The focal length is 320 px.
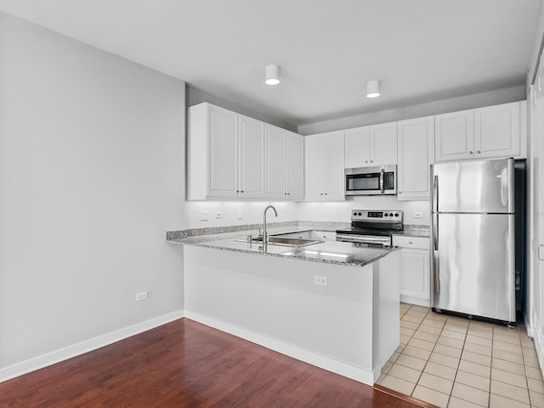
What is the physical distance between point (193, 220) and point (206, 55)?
1.81 metres

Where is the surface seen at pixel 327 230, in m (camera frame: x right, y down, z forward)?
(0.87, 0.42, 5.08)

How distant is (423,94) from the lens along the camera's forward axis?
4.07 meters

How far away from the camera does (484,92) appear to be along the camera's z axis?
4047mm

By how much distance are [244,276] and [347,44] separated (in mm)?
2283

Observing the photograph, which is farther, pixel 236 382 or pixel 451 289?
pixel 451 289

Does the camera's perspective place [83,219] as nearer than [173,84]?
Yes

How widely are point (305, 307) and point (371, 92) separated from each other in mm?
2447

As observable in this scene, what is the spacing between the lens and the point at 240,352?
2765 mm

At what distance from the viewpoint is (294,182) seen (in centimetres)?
502

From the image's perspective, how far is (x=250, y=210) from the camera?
4683 millimetres

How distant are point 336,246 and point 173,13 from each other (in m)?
2.31

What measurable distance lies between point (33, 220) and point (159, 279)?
4.31 feet

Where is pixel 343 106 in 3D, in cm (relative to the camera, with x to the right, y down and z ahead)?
(102, -139, 459)

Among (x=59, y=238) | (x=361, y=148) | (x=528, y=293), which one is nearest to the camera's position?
(x=59, y=238)

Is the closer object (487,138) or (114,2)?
(114,2)

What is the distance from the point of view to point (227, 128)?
12.3 ft

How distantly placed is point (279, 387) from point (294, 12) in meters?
2.69

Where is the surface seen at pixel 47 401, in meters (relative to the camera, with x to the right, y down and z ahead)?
(-1.47, 1.30, 2.04)

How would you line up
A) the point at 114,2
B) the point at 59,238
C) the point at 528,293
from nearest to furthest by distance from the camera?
the point at 114,2
the point at 59,238
the point at 528,293

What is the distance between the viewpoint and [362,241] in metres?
4.41

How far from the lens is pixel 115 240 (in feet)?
9.65

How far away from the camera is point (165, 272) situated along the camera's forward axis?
11.2ft
